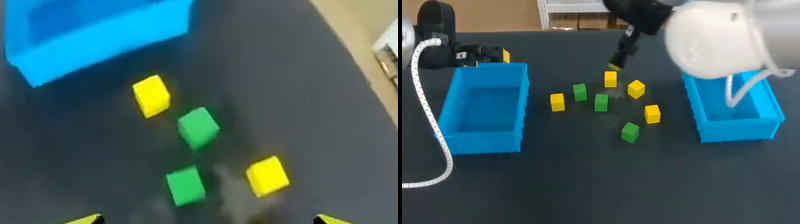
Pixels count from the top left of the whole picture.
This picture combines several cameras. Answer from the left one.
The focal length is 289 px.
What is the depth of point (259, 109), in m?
0.338
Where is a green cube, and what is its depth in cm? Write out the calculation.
Location: (186, 186)
Edge pixels: (180, 169), (191, 203)
Size in pixels = sqrt((191 - 180)^2 + (203 - 169)^2) = 36 px
Real size ≈ 3.3 cm
Distance from the camera = focal length * real size / size in pixels = 289 * 3.3 / 36 = 26.5 cm
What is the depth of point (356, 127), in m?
0.348
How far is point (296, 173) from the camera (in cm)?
31.3
